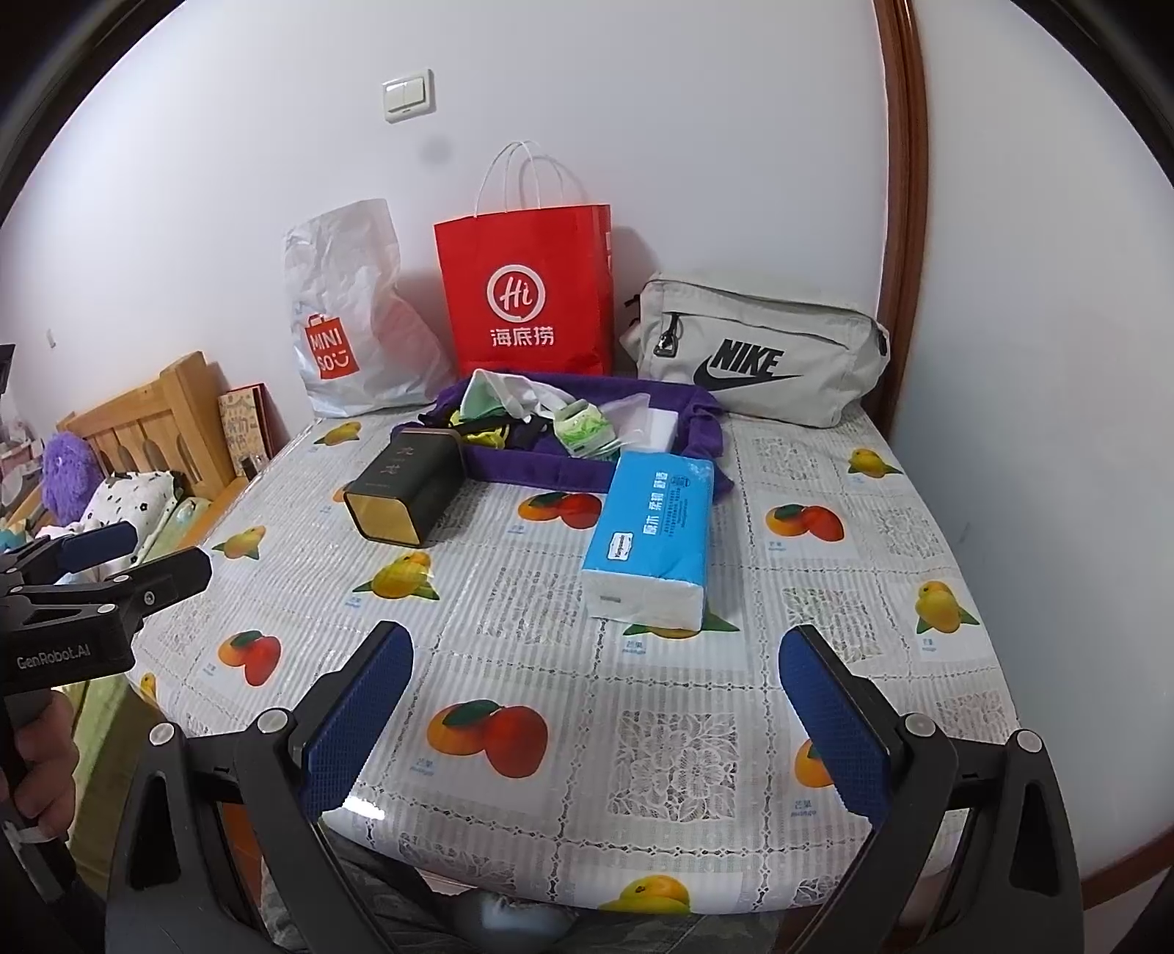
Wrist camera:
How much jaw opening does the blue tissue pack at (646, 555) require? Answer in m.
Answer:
0.085 m.
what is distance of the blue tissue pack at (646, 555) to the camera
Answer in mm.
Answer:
317 mm.
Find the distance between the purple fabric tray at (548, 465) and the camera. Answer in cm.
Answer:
46.4 cm.
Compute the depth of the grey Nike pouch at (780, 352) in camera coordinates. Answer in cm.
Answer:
53.5 cm.
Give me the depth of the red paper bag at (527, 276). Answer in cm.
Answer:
55.3 cm.
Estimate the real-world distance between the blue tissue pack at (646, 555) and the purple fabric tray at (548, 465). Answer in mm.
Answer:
185 mm.
